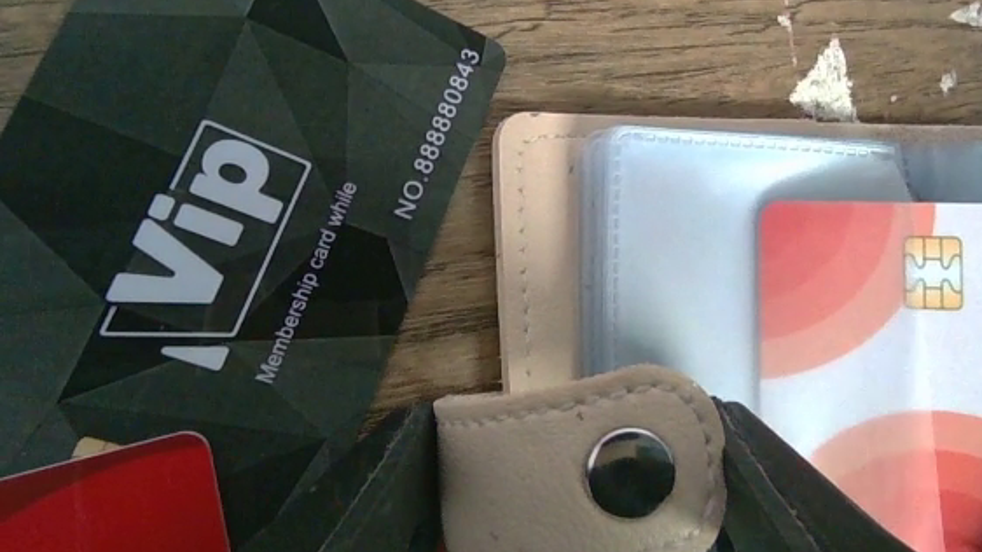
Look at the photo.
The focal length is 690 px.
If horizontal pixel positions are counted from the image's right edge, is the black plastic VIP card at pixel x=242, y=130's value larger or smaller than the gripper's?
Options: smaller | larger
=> larger
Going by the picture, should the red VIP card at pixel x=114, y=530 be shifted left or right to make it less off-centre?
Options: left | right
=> right
